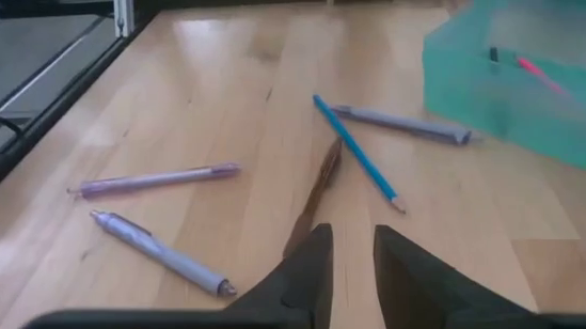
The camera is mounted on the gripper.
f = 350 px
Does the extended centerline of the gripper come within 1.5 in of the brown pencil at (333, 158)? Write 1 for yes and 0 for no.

1

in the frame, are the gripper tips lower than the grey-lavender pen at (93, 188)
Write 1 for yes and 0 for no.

1

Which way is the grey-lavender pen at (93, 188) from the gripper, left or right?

left

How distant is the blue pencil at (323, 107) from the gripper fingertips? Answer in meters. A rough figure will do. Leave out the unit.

0.27

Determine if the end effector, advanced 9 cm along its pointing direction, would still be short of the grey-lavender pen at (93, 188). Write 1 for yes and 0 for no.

1

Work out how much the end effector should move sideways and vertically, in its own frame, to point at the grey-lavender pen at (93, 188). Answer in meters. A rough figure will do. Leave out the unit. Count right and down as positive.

-0.20, 0.04

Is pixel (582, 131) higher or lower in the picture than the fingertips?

higher

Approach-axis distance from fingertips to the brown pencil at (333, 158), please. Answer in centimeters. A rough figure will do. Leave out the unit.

19

